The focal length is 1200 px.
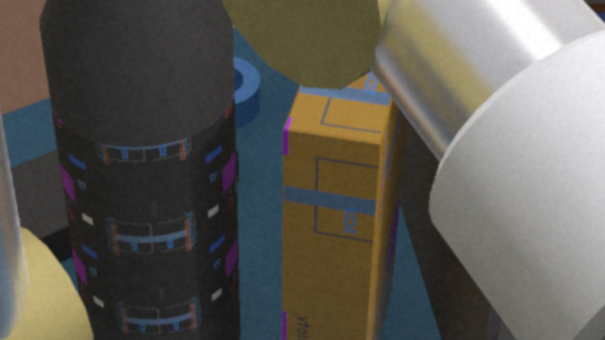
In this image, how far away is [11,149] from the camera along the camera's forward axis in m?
0.691

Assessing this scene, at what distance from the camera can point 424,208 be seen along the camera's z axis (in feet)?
1.972

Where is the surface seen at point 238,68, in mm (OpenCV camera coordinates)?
(-38, -61, 722)

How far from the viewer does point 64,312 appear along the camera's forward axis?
0.425 meters

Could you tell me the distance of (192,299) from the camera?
0.526 m

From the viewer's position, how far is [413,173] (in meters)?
0.619

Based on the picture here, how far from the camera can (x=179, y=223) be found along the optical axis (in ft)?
1.618

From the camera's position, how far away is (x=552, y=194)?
219 mm

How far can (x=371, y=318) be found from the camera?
1.699 feet

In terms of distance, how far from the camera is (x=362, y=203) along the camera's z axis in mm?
459
